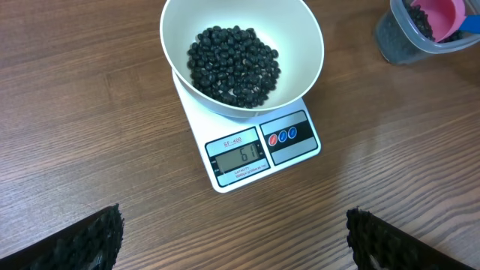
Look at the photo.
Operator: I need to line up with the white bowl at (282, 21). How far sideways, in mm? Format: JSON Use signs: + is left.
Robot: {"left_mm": -51}
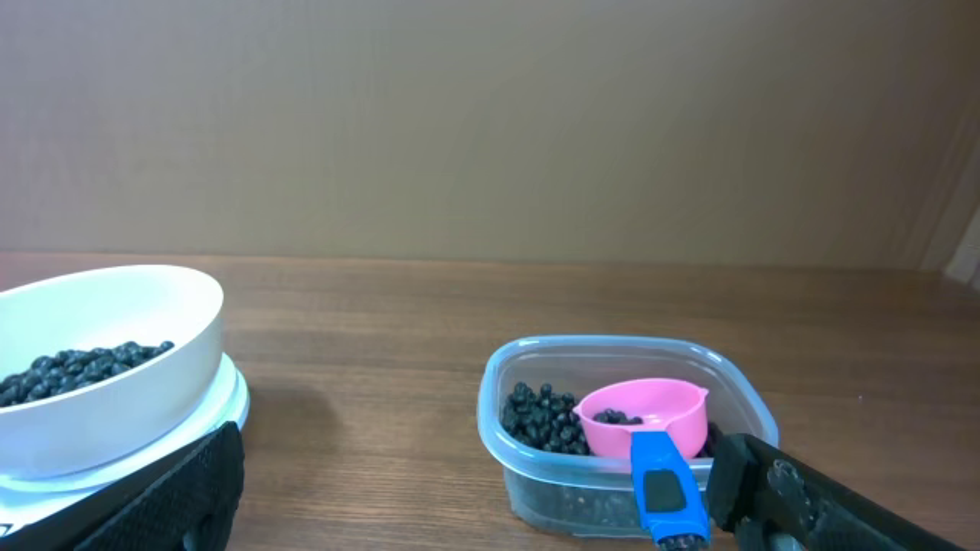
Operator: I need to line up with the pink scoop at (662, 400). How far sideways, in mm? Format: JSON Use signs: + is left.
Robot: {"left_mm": -114}
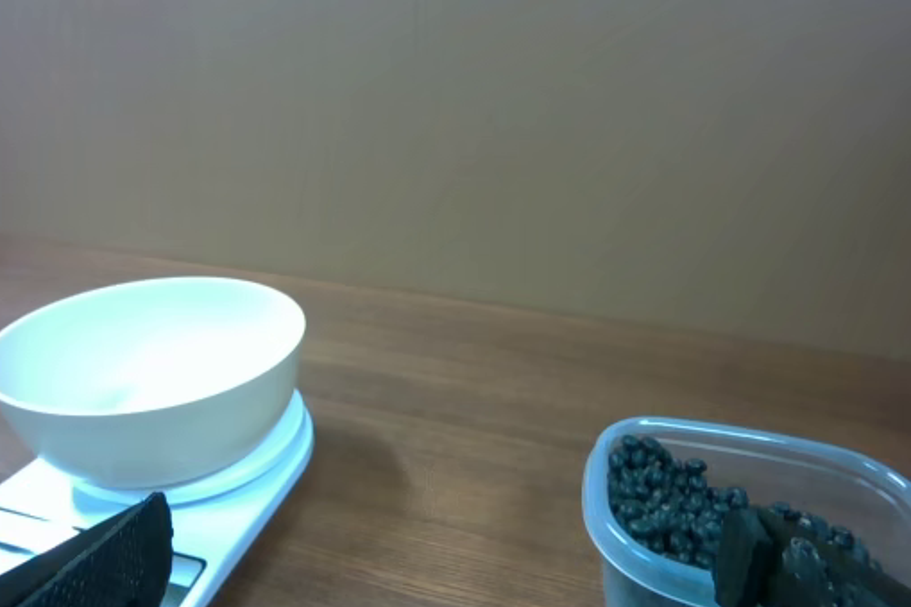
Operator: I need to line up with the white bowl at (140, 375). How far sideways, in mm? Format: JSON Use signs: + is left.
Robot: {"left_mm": 215}
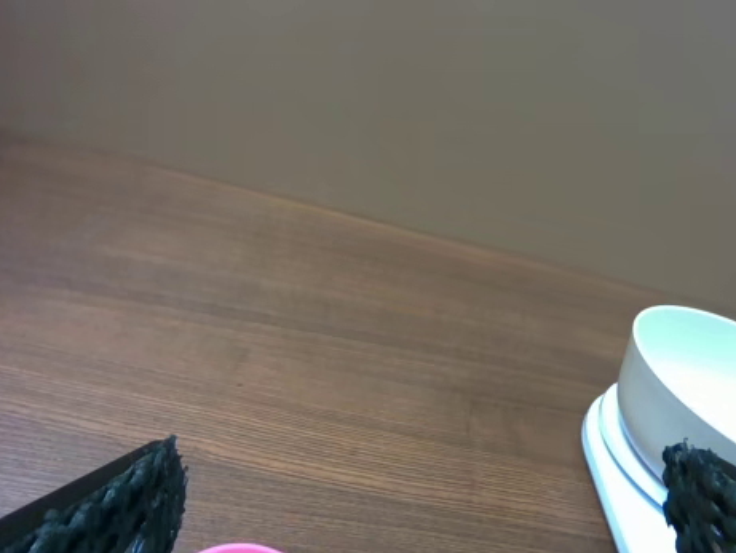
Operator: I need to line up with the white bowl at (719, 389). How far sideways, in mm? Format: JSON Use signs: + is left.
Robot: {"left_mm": -213}
